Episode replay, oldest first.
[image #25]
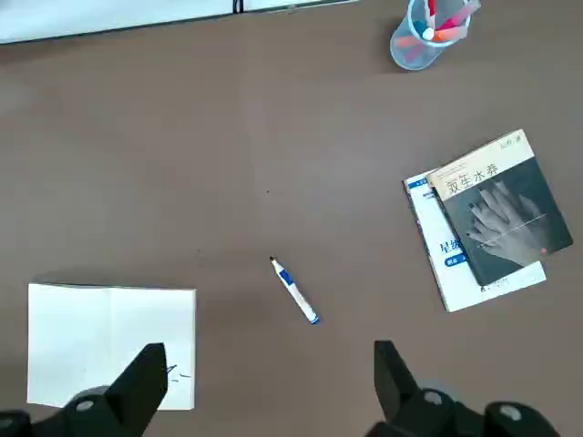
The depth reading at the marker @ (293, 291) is 23.5 in.
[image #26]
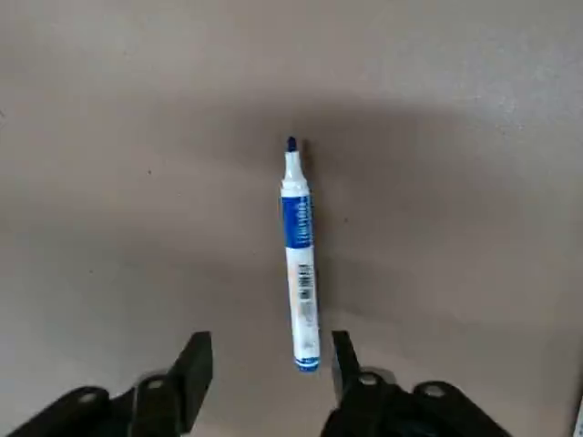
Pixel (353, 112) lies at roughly 6.9 in from the camera.
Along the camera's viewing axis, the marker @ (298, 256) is 7.5 in out.
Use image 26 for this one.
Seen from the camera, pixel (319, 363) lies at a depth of 8.6 in.
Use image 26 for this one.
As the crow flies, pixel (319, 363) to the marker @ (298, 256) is 3.0 in.
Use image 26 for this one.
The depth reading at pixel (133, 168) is 8.8 in.
